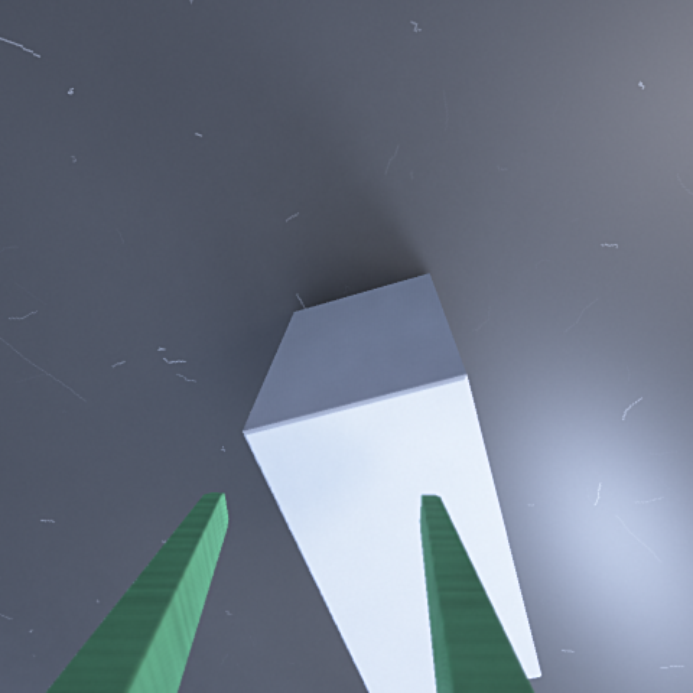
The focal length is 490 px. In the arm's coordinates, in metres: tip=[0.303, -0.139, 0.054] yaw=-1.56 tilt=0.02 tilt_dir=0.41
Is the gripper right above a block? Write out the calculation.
Block: at (367, 464)
Spot straight below the gripper: (330, 452)
Offset right in the image ≈ 0.009 m
Offset up in the image ≈ -0.003 m
Image right, in the arm's axes = (cos(yaw), sin(yaw)) = (cos(-1.56), sin(-1.56)) = (0.011, -1.000)
Image up, in the arm's axes = (-sin(yaw), cos(yaw)) = (1.000, 0.011)
Move = offset right · image right + offset up · image up = 0.009 · (0.011, -1.000) + (-0.003) · (1.000, 0.011) = (-0.003, -0.009) m
New position = tip + move = (0.303, -0.139) + (-0.003, -0.009) = (0.300, -0.148) m
Distance to move = √((-0.003)² + (-0.009)²) = 0.009 m
Lined up (within 0.02 m)? 0.009 < 0.02, so yes
